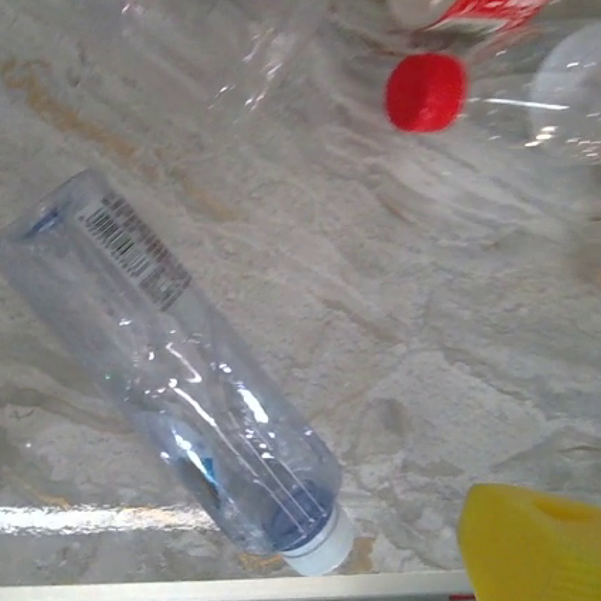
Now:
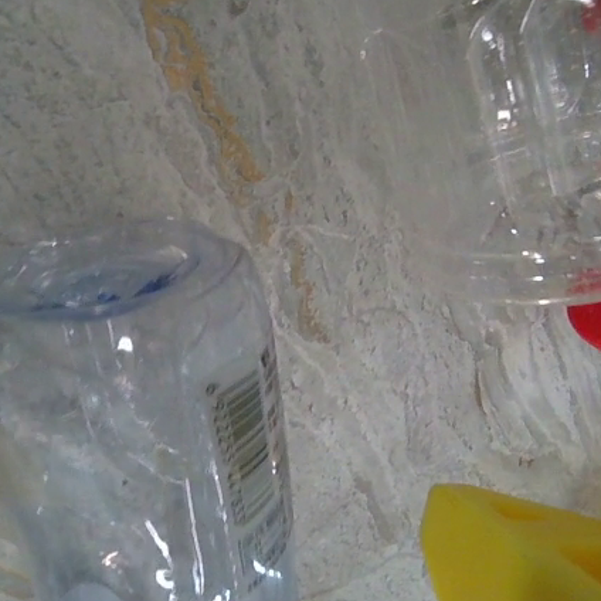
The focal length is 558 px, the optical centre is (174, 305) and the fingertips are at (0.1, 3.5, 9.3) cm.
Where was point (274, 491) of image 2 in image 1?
[150, 261]
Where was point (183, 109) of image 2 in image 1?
[73, 138]
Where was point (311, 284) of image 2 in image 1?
[203, 190]
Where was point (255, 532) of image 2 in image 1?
[147, 280]
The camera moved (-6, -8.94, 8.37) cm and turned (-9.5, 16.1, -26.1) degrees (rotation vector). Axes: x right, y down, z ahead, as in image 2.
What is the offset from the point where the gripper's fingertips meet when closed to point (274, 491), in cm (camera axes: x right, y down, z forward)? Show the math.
Same point in image 1: (150, 261)
Lens distortion: small
Corrected for the turn = (150, 261) rotated by (9.5, -16.1, 26.1) degrees = (35, 120)
Shift in y = 120 − 491 = -371 px
Pixels from centre = 120 − 305 = -185 px
Depth = (focal length × move down − pixels from centre × move ahead) / shift = (558 × (-8.94) − (-185) × 8.37) / (-371) = (-4988.52 − (-1548.45)) / (-371) = -3440.07 / (-371) = 9.3 cm
Right of the camera = (x − centre x) × depth / focal length = (274 − 174) × 9.3 / 558 = 1.7 cm
Down from the camera = (y − centre y) × depth / focal length = (491 − 305) × 9.3 / 558 = 3.1 cm
Offset = (right, down, depth) − fingertips = (1.7, 3.1, 9.3) − (0.1, 3.5, 9.3) = (1.6, -0.4, 0.0) cm
Between the fingers? yes
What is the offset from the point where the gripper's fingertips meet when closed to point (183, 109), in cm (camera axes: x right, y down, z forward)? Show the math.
Same point in image 1: (73, 138)
Lens distortion: small
Corrected for the turn = (73, 138) rotated by (9.5, -16.1, 26.1) degrees = (13, -55)
Shift in x = 13 − 183 = -170 px
Pixels from centre = 13 − 174 = -161 px
Depth = (focal length × move right − pixels from centre × move ahead) / shift = (558 × (-6) − (-161) × 8.37) / (-170) = (-3348 − (-1347.57)) / (-170) = -2000.43 / (-170) = 11.8 cm
Right of the camera = (x − centre x) × depth / focal length = (183 − 174) × 11.8 / 558 = 0.2 cm
Down from the camera = (y − centre y) × depth / focal length = (109 − 305) × 11.8 / 558 = -4.1 cm
Offset = (right, down, depth) − fingertips = (0.2, -4.1, 11.8) − (0.1, 3.5, 9.3) = (0.1, -7.6, 2.5) cm
Between the fingers? no
